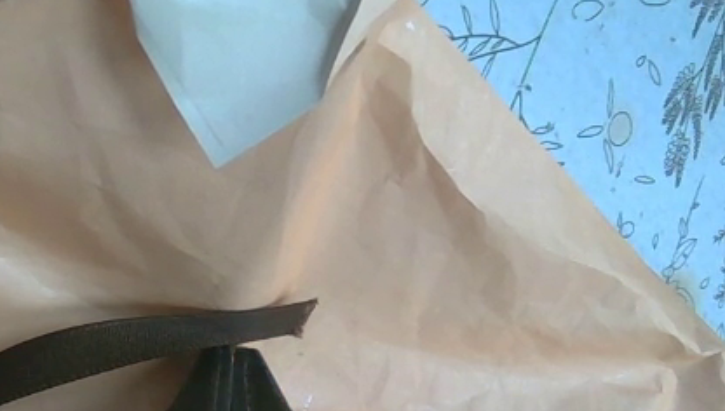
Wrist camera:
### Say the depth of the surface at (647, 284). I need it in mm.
Approx. 188mm.

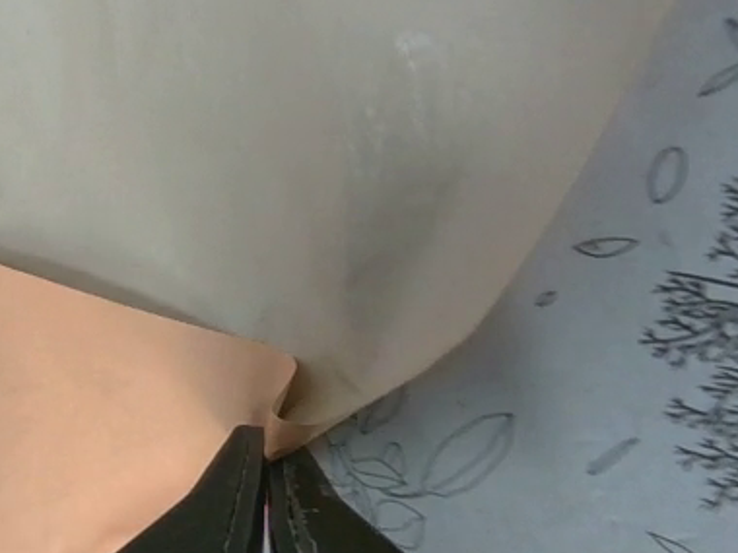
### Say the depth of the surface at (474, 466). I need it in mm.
Approx. 138mm.

